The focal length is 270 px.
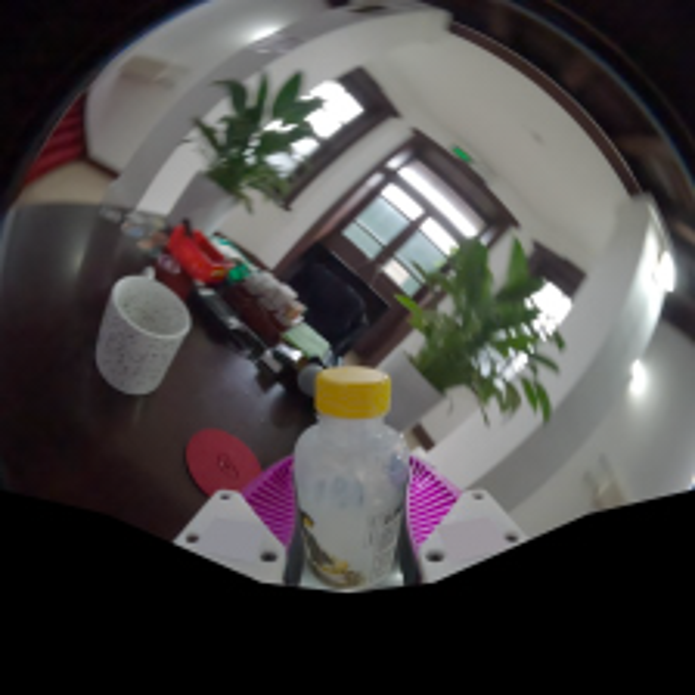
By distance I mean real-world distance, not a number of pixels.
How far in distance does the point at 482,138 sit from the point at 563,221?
1464mm

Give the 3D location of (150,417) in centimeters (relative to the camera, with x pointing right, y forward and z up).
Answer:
(-18.9, 20.1, -6.8)

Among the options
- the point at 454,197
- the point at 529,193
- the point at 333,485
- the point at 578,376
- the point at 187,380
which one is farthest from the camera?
the point at 454,197

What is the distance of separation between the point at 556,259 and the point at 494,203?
3.600ft

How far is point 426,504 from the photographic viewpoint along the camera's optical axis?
0.093 m

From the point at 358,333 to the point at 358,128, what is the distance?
3.343 metres

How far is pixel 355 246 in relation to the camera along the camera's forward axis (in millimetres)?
3560

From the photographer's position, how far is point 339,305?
1.003 metres

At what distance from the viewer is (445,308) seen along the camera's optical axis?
3.355 m

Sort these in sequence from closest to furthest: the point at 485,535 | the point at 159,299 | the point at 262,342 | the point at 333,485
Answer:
the point at 485,535
the point at 333,485
the point at 159,299
the point at 262,342

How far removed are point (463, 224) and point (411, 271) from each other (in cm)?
105.6

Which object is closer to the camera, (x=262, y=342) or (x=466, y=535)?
(x=466, y=535)

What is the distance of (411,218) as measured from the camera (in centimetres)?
336.4

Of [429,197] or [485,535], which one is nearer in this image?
[485,535]

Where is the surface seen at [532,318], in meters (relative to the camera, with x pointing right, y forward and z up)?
(0.440, 0.540, 0.068)

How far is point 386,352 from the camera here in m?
3.688

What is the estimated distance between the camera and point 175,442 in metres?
0.207

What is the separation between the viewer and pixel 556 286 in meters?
2.696

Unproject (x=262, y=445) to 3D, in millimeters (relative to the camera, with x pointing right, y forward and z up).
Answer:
(-104, 301, -119)

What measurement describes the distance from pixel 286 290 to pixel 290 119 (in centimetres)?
43.5

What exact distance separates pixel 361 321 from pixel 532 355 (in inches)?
25.08

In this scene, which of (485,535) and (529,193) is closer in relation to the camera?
(485,535)

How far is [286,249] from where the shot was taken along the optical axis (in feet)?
10.866
